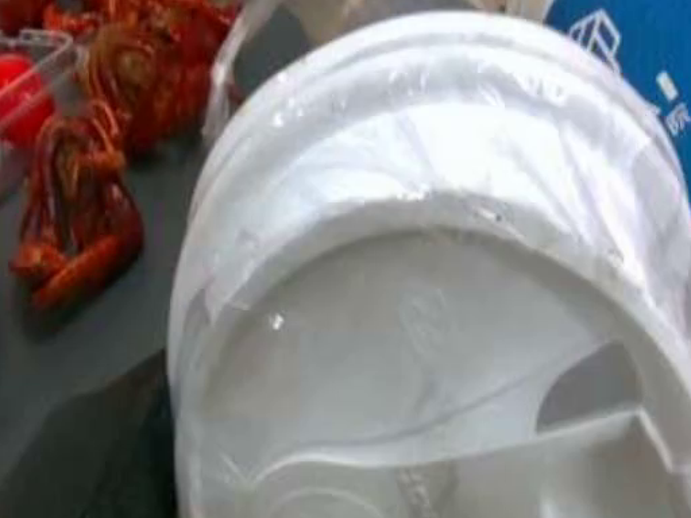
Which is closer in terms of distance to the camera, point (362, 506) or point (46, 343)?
point (362, 506)

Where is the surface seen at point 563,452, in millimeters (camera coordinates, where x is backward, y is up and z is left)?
(-87, -20, -30)

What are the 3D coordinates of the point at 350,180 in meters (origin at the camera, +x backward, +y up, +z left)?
(-0.086, 0.007, -0.001)

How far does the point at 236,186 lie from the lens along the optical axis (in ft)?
0.321

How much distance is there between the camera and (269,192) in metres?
0.092

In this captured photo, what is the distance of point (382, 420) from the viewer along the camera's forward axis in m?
0.090

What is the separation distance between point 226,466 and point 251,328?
17 millimetres

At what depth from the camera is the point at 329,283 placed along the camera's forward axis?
8.7 centimetres

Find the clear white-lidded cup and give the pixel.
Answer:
(446,397)

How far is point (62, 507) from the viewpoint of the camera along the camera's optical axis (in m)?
0.085

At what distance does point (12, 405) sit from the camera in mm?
185

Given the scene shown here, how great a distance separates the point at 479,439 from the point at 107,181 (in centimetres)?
18.3

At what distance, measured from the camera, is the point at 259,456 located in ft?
0.309

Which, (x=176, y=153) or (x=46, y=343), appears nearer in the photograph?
(x=46, y=343)

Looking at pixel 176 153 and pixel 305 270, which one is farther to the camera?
pixel 176 153

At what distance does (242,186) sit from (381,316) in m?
0.026

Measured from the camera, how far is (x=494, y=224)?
0.267ft

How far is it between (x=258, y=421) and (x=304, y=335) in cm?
1.3
